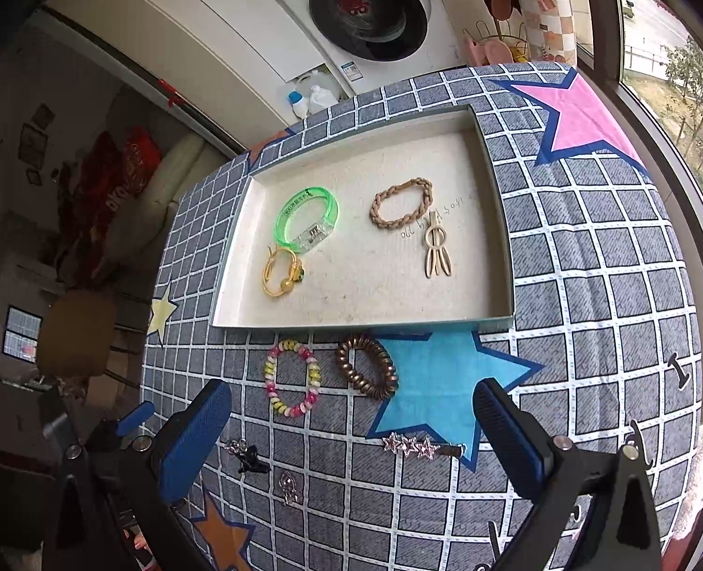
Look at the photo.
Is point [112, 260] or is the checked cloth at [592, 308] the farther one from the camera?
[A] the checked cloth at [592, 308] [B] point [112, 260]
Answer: B
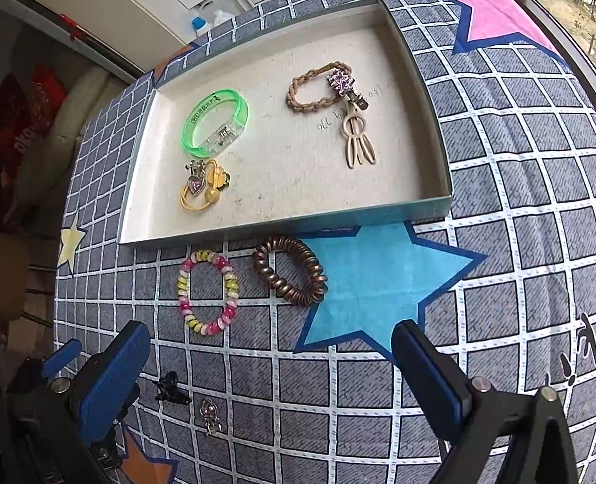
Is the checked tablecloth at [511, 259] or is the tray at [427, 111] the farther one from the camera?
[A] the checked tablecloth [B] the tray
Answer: B
